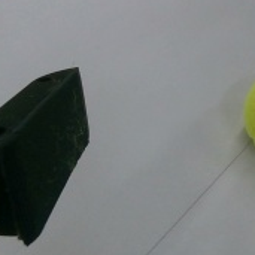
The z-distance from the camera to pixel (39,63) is 28.5 cm.
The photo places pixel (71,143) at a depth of 9.3 cm.
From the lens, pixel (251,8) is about 32.6 cm away.
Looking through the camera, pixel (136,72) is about 27.4 cm away.
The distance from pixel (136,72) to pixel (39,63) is 7.9 cm.
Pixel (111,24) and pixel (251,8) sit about 15.1 cm from each other.
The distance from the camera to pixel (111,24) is 31.1 cm.
